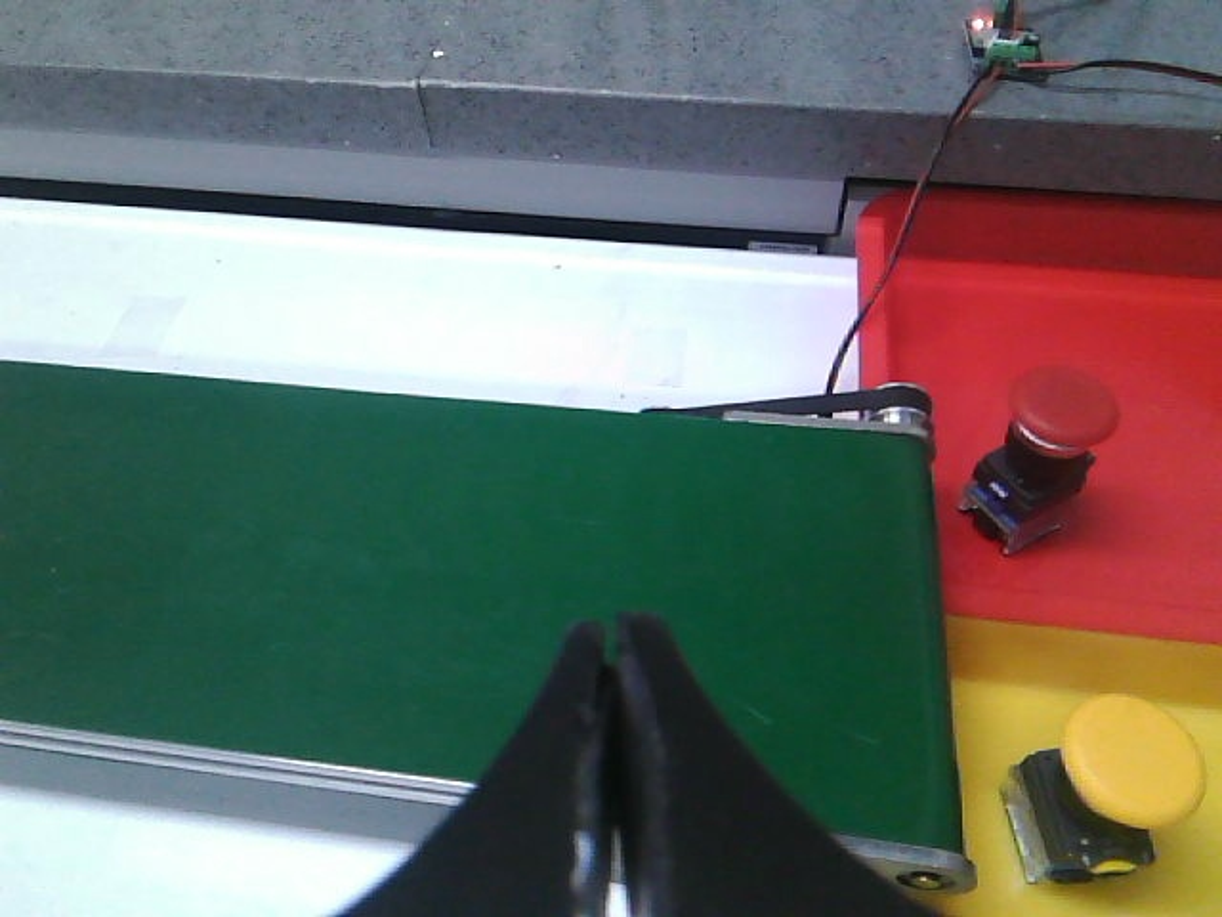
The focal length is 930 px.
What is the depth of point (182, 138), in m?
0.524
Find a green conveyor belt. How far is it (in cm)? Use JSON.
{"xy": [442, 575], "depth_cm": 32.2}
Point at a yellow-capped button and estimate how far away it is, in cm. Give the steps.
Position in the image: (1108, 784)
Edge pixels: (1111, 820), (1156, 706)
Size in pixels = sqrt((1156 - 1111)^2 + (820 - 706)^2) = 123 px
Actual size ≈ 3.6 cm
Distance = focal length * actual size / size in pixels = 930 * 3.6 / 123 = 27.2 cm
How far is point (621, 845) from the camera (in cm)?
9.3
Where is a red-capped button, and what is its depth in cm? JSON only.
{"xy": [1035, 449], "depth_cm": 34.7}
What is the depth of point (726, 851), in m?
0.067
